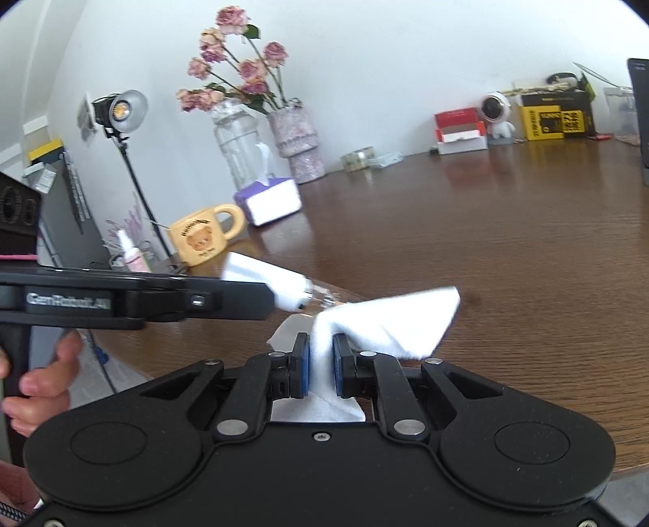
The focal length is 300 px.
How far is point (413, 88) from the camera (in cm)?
67.1
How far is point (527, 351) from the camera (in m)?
0.130
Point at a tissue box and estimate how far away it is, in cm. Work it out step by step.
Location: (264, 204)
Edges: (242, 209), (297, 188)
Size in pixels = sqrt((297 - 242)^2 + (209 - 188)^2) = 59 px
Actual size ≈ 10.9 cm
Depth = focal length * actual size / size in pixels = 300 * 10.9 / 59 = 55.4 cm
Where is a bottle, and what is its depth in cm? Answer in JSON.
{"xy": [134, 258], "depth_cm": 47.4}
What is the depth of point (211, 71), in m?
0.721
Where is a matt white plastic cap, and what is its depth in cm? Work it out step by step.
Location: (291, 288)
Edges: (223, 269), (310, 298)
Size in pixels = sqrt((310 - 223)^2 + (298 - 269)^2) = 92 px
Actual size ≈ 4.8 cm
Depth = focal length * actual size / size in pixels = 300 * 4.8 / 92 = 15.7 cm
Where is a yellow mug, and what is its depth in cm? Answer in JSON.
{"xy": [199, 238], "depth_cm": 47.6}
